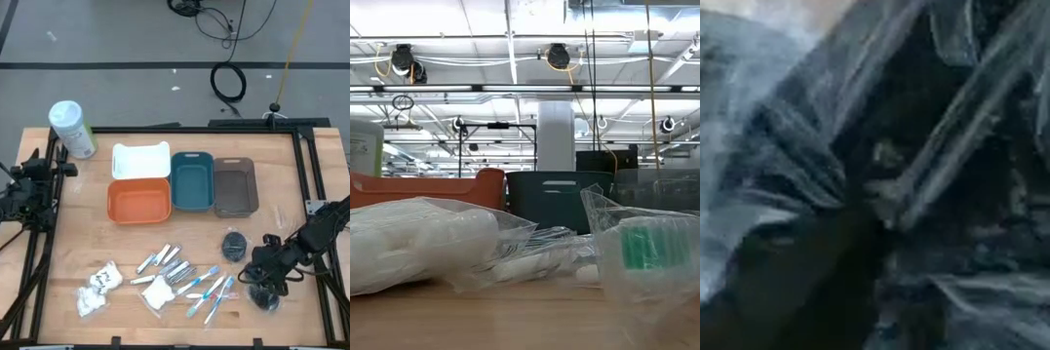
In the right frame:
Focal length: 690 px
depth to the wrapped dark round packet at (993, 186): 10.9 cm
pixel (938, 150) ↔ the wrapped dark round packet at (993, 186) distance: 1.0 cm
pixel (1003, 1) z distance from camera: 10.6 cm
